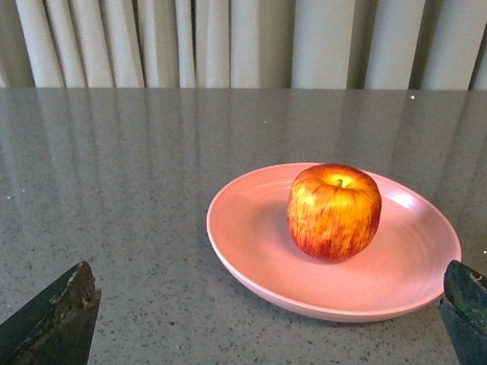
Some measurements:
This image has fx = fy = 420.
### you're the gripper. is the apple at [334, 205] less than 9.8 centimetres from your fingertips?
nope

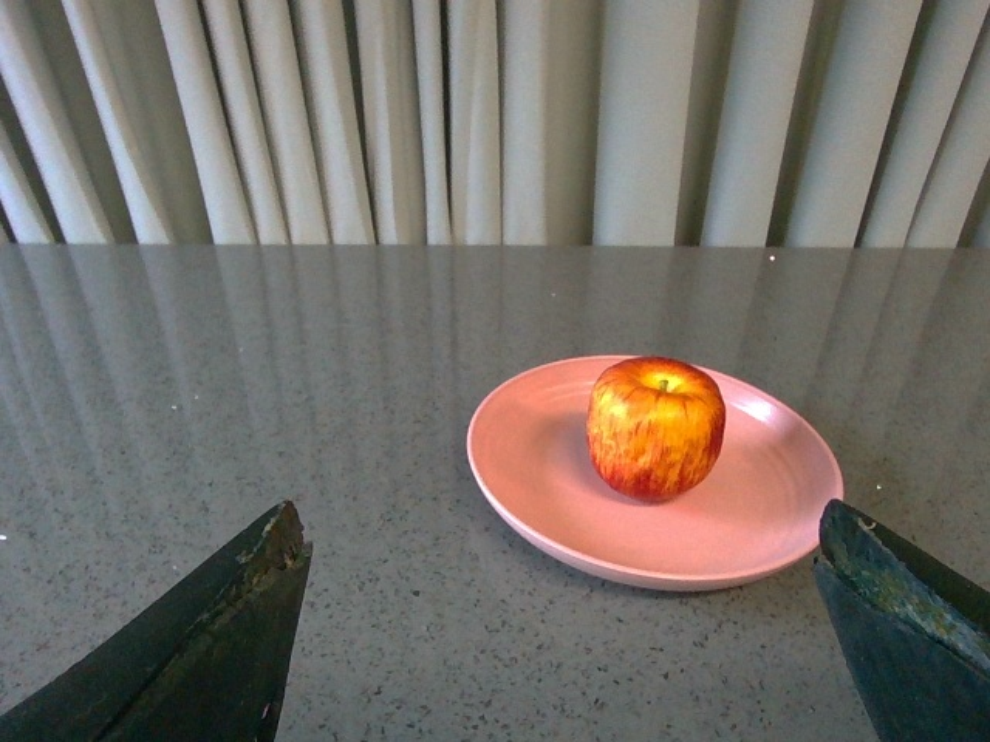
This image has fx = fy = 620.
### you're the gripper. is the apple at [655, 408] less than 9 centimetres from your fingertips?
nope

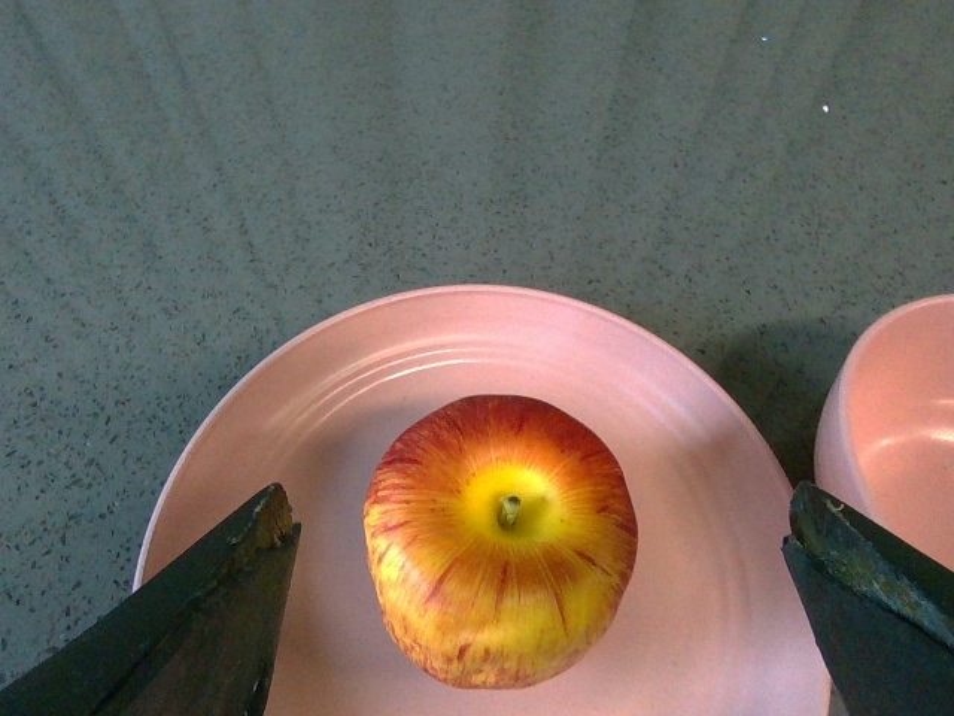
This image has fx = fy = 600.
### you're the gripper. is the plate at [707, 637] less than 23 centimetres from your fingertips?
yep

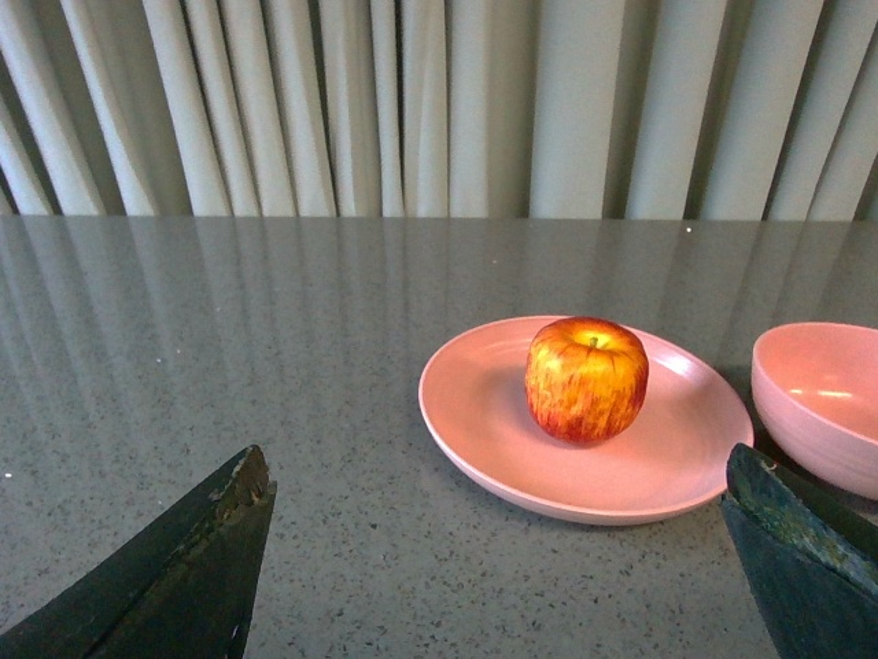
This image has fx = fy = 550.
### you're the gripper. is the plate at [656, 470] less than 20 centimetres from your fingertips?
nope

